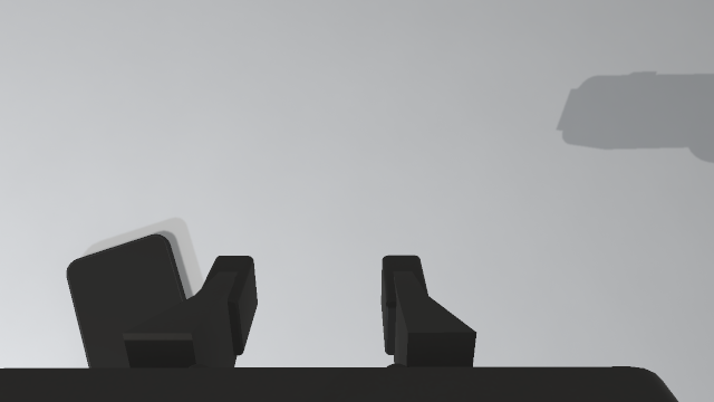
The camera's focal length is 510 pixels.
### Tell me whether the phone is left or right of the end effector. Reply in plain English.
Left, I think.

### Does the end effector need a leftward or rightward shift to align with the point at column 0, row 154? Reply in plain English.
The answer is left.

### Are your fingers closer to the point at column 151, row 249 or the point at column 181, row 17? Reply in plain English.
The point at column 151, row 249 is nearer.

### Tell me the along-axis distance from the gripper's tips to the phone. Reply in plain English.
Roughly 7.2 inches ahead of the tips.

